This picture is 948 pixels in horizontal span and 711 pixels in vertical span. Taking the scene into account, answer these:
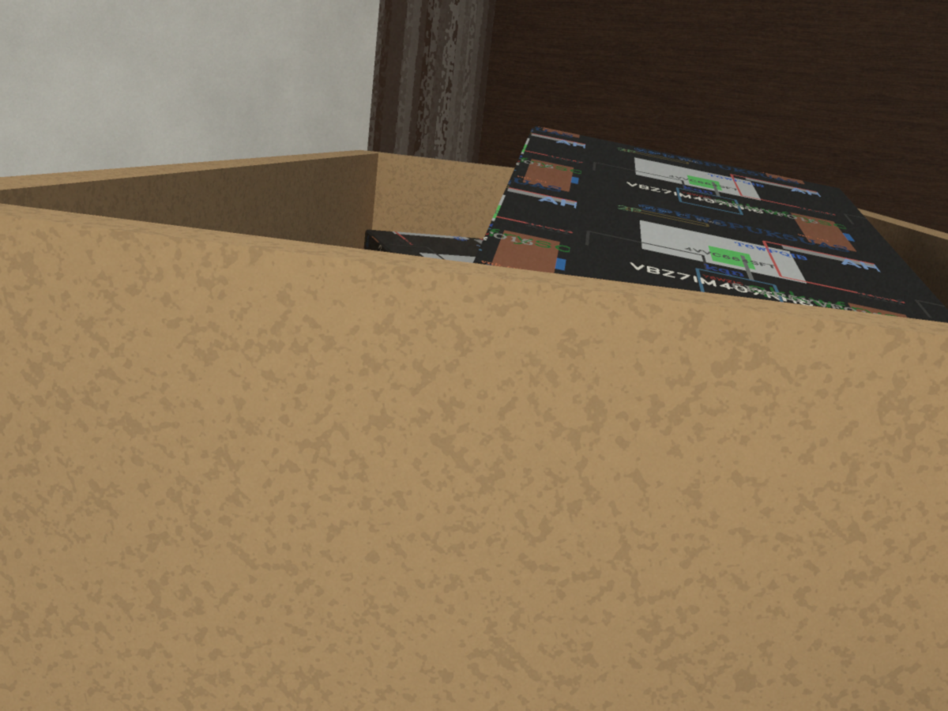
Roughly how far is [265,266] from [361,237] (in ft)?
1.149

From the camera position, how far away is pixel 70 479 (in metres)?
0.159

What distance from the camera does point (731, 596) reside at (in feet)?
0.494

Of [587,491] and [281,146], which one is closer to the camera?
[587,491]

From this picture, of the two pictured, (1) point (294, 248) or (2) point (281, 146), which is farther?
(2) point (281, 146)

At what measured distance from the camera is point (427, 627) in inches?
6.21

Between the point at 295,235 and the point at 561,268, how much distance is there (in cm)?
16.6

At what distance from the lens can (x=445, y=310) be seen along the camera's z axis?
0.146m

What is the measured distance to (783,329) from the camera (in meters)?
0.141

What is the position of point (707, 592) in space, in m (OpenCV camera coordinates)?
(0.036, 0.037, 0.151)

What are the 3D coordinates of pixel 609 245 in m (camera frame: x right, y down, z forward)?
(0.037, -0.030, 0.266)

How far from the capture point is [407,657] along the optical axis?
15.9 centimetres

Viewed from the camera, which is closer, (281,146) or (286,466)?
(286,466)

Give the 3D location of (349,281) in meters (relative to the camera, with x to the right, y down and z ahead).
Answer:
(-0.019, -0.011, 0.146)

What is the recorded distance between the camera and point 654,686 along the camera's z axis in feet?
0.510

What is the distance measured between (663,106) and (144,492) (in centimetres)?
353.1

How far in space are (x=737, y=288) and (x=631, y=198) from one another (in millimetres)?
77

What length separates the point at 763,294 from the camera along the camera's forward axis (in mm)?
250

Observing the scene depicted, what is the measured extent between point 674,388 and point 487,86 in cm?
384.2

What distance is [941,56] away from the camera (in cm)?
302.0

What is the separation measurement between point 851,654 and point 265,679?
94mm
